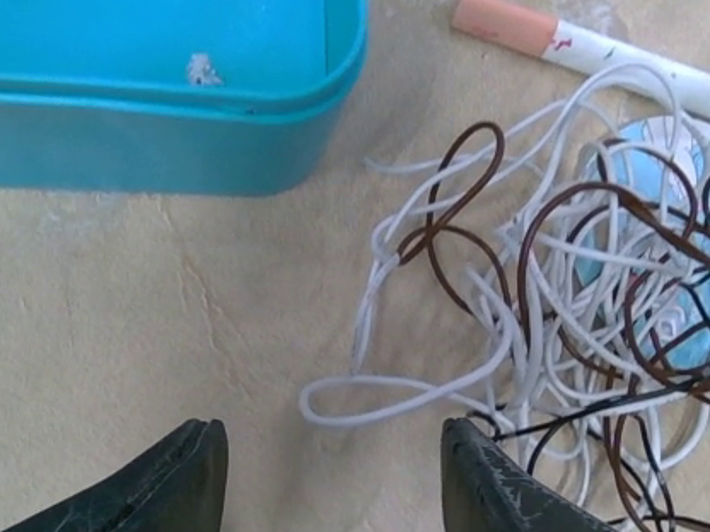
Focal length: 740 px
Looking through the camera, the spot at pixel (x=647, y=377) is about 21.3 centimeters away.
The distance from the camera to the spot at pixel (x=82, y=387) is 18.6 centimeters.
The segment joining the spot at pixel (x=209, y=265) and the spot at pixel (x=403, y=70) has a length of 8.2 centimeters.
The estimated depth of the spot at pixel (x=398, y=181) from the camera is 21.5 centimeters.
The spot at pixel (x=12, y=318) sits 18.6 centimeters from the camera.
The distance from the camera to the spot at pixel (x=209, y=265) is 19.9 centimeters.
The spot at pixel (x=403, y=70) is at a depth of 22.2 centimeters.
